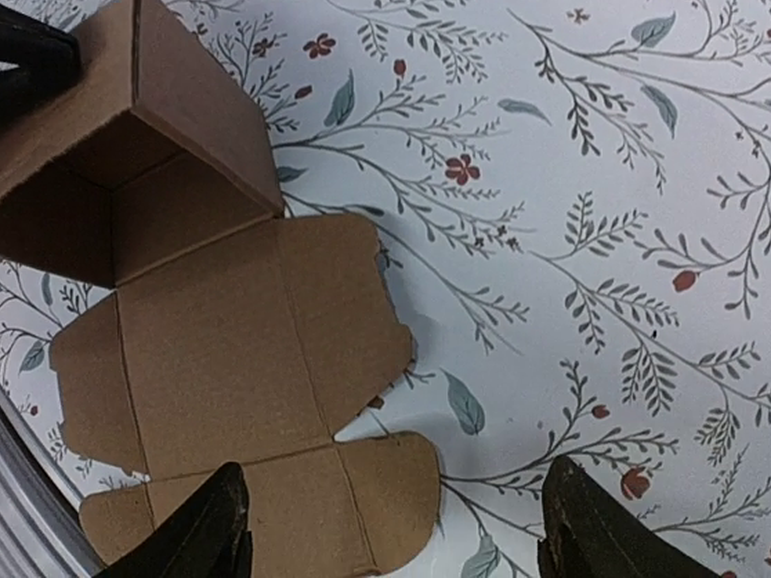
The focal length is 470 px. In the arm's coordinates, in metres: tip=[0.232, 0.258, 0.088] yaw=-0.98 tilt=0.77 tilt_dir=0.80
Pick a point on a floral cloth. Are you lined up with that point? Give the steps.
Floral cloth: pixel (569, 108)
Going straight down, the gripper lands at: (434, 446)
Gap right in the picture ≈ 0.067 m
Gap up in the picture ≈ 0.134 m
Picture right, in the arm's axes = (cos(yaw), sin(yaw)) = (cos(-0.98), sin(-0.98)) = (0.557, -0.830)
Picture up, in the arm's axes = (-sin(yaw), cos(yaw)) = (0.830, 0.557)
Move = gap right × picture right + gap up × picture up = 0.067 × (0.557, -0.830) + 0.134 × (0.830, 0.557) = (0.149, 0.019) m
Target = tip + move = (0.232, 0.258) + (0.149, 0.019) = (0.381, 0.277) m
Distance to move = √(0.149² + 0.019²) = 0.150 m
Lined up (within 0.02 m)? 0.150 ≥ 0.02, so no
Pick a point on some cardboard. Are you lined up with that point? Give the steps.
Cardboard: pixel (246, 335)
Going straight down, the gripper lands at: (434, 446)
Gap right in the picture ≈ -0.079 m
Gap up in the picture ≈ 0.046 m
Picture right, in the arm's axes = (cos(yaw), sin(yaw)) = (cos(-0.98), sin(-0.98)) = (0.557, -0.830)
Picture up, in the arm's axes = (-sin(yaw), cos(yaw)) = (0.830, 0.557)
Move = gap right × picture right + gap up × picture up = -0.079 × (0.557, -0.830) + 0.046 × (0.830, 0.557) = (-0.006, 0.091) m
Target = tip + move = (0.232, 0.258) + (-0.006, 0.091) = (0.226, 0.349) m
Distance to move = √((-0.006)² + 0.091²) = 0.091 m
Lined up (within 0.02 m)? 0.091 ≥ 0.02, so no
